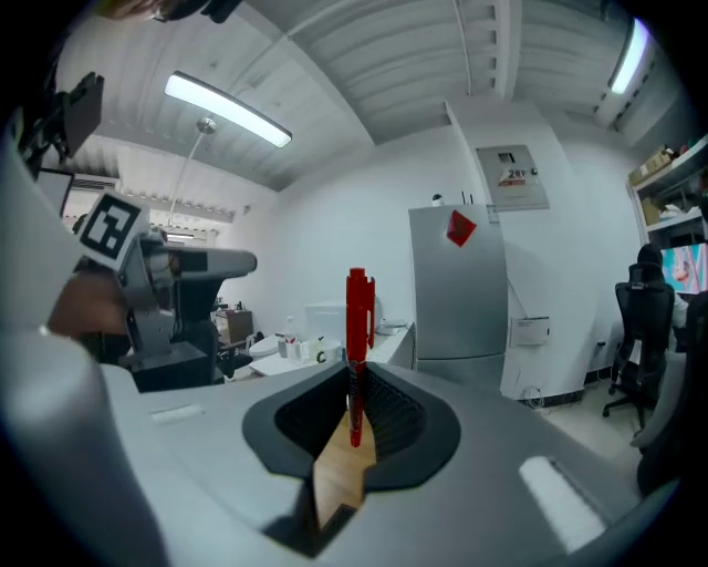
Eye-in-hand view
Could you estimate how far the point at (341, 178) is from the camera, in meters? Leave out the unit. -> 1.76
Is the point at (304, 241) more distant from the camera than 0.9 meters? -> Yes.
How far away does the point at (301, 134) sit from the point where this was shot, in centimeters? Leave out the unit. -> 149
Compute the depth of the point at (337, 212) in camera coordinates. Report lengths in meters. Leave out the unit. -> 1.78
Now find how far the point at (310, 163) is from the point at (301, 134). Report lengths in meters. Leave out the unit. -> 0.52
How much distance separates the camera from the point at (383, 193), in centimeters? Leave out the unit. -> 152
